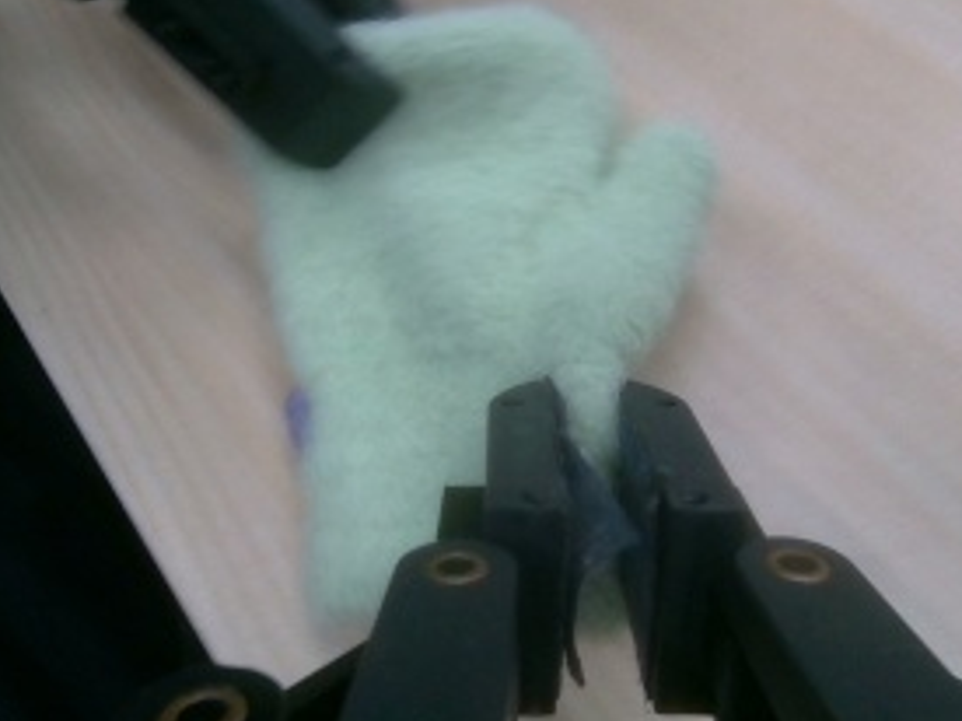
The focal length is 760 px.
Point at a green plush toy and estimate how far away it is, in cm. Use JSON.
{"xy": [477, 257], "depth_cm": 10.8}
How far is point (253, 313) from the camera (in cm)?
15.5
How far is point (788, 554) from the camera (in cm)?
6.9
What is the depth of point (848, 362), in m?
0.140
